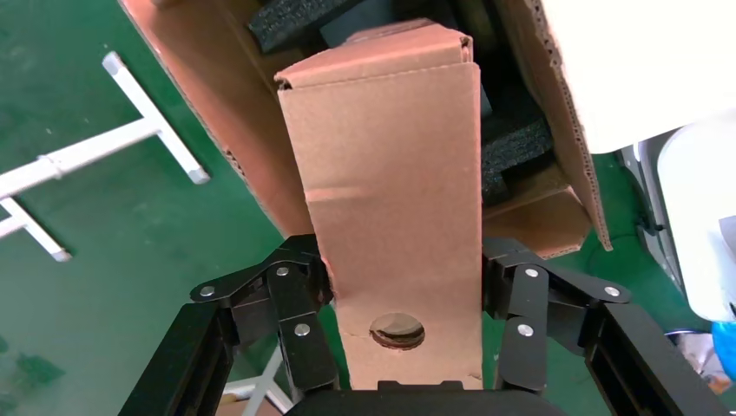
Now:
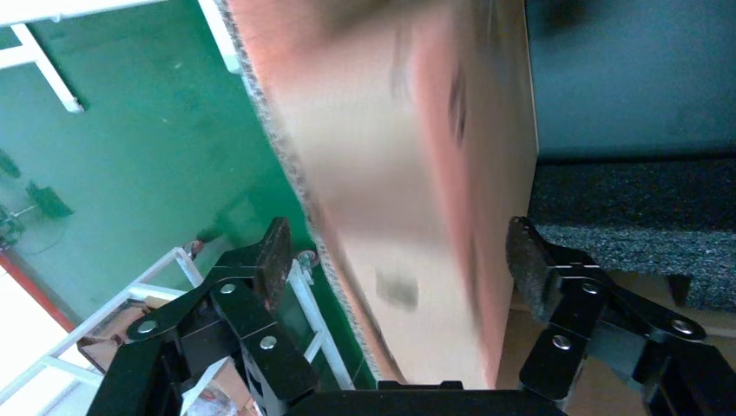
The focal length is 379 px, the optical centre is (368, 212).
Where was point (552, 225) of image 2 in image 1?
hidden
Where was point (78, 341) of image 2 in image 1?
out of view
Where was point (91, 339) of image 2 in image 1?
out of view
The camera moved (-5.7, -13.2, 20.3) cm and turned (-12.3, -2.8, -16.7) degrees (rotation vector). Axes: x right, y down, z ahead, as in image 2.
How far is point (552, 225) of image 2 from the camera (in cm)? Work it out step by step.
Match in image 1: hidden, so can't triangulate
Depth by eye ~ 27.7 cm
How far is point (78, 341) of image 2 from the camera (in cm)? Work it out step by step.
Match in image 1: out of view, so can't triangulate
Depth by eye ~ 137.8 cm
